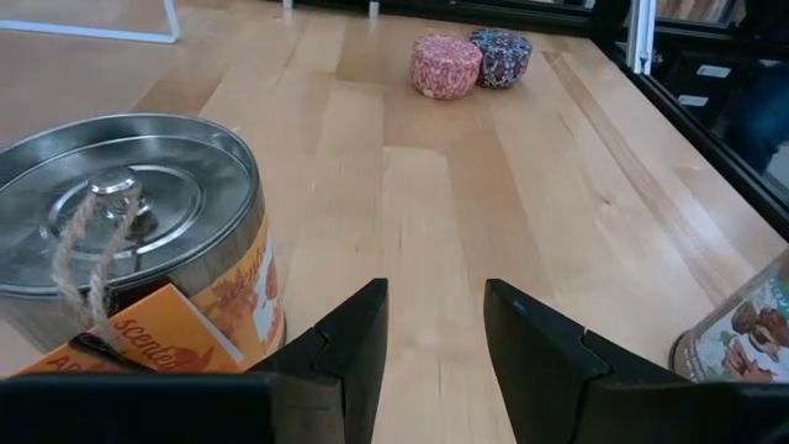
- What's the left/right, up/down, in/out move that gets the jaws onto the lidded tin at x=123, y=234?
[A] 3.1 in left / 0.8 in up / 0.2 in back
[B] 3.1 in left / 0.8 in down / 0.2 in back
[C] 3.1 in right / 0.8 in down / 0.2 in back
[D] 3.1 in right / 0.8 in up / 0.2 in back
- A
